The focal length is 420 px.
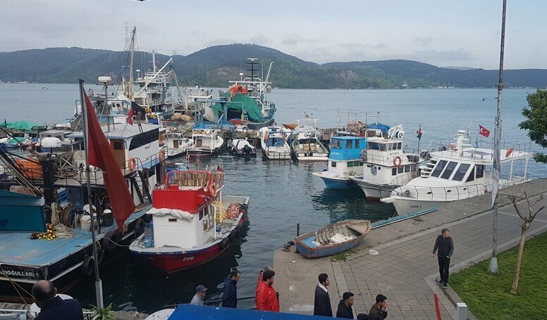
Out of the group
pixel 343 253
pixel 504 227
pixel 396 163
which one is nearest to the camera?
pixel 343 253

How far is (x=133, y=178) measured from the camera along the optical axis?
65.7ft

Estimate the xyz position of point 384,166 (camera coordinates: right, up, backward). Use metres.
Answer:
(7.64, -0.41, -28.79)

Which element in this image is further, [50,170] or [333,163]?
[333,163]

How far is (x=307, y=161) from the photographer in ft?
148

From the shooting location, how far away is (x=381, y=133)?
39.7 m

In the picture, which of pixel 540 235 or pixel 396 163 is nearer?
pixel 540 235

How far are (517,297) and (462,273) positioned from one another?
1.86m

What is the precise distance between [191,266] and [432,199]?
14.4m

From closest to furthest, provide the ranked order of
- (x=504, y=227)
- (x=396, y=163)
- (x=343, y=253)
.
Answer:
(x=343, y=253) < (x=504, y=227) < (x=396, y=163)

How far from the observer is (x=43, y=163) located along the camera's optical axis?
16867 mm

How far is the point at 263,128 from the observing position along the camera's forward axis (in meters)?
57.1

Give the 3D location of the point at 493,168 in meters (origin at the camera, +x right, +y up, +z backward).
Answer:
(6.84, -0.27, -12.95)

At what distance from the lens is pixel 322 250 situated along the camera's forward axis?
47.6 ft

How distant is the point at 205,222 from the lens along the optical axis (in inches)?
700

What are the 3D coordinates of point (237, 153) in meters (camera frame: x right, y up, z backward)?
(-4.40, 0.73, -50.40)

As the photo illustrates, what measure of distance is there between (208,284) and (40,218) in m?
6.70

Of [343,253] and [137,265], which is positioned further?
[137,265]

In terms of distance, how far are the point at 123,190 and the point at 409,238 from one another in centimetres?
1152

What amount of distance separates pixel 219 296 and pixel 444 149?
23.1 m

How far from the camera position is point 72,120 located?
51.0m

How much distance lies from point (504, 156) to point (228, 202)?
16684 millimetres

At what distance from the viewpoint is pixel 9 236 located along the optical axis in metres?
16.4
